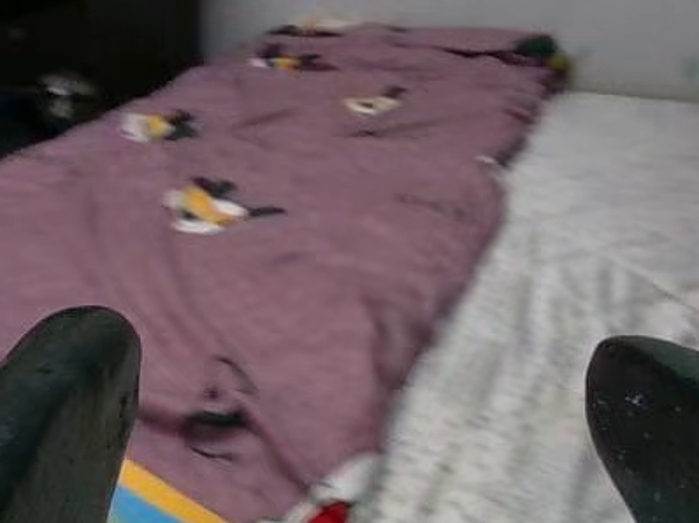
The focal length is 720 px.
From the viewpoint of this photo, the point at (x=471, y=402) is 0.491 meters away.
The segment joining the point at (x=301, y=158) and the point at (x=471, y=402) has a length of 0.482 meters.
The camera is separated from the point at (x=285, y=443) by 0.403 meters.
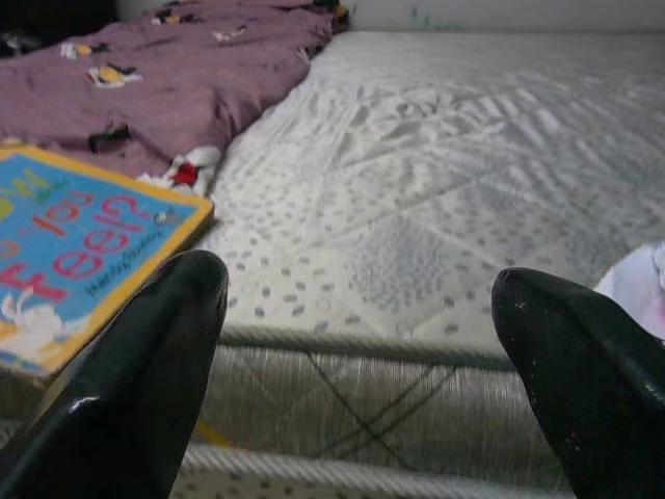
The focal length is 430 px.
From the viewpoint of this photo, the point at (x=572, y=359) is 0.070 meters away.
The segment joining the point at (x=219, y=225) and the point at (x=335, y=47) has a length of 0.870 meters.
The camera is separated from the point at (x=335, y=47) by 1.046 meters.
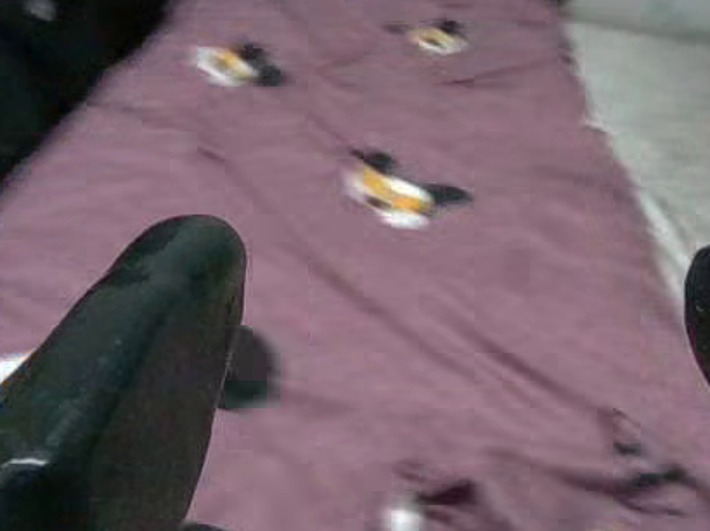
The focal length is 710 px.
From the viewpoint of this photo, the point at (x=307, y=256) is 0.611 meters away.
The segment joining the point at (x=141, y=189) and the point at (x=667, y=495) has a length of 0.507 meters.
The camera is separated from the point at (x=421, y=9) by 1.133 meters.
